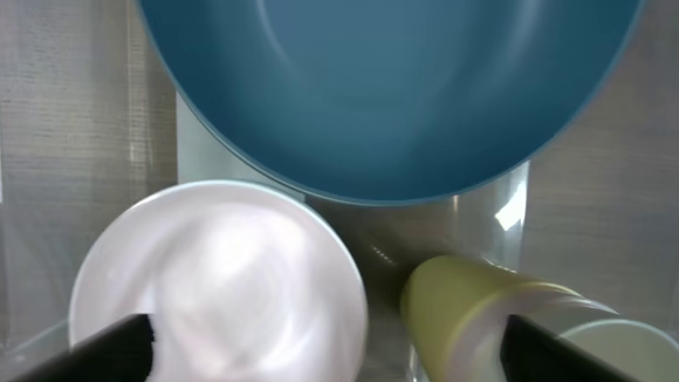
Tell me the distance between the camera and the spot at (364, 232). Approx. 23.3 cm
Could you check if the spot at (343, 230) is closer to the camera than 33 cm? Yep
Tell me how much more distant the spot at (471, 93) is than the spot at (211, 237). Approx. 3.2 cm
